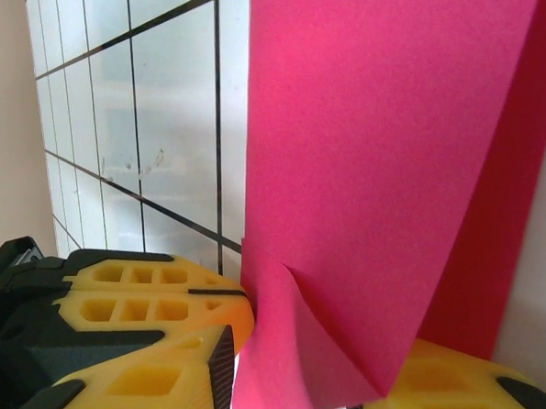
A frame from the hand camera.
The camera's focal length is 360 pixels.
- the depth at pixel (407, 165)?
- 2.9 in.
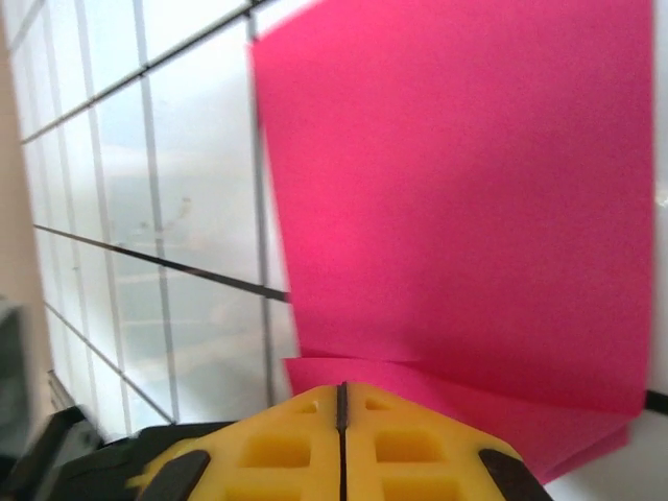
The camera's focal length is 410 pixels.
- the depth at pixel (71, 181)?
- 13.8 in.
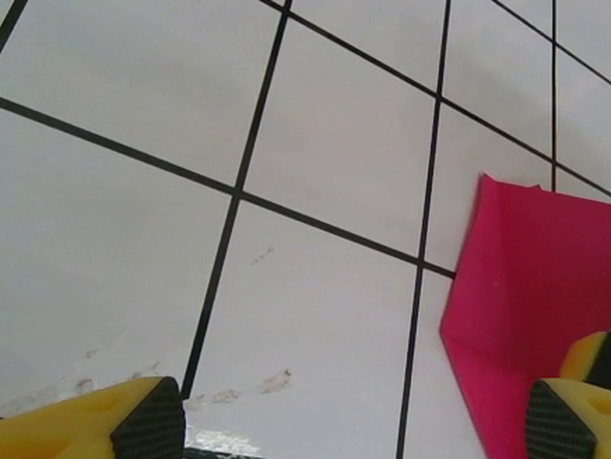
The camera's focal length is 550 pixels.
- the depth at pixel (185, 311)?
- 8.4 in.
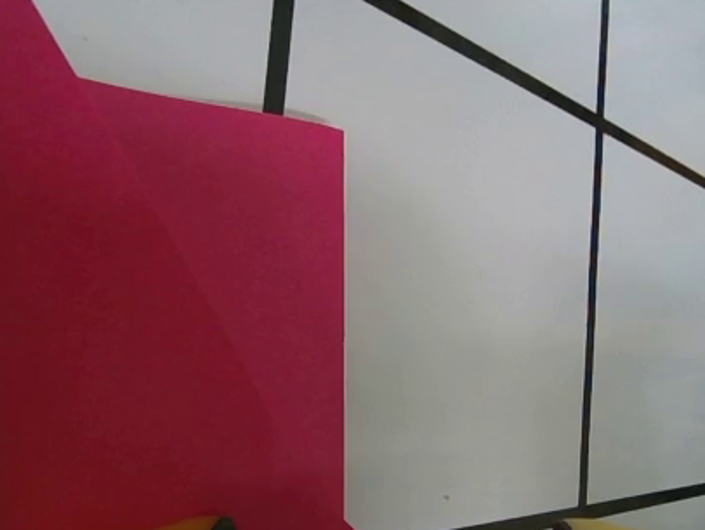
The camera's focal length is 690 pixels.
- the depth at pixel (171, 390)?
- 3.7 in.
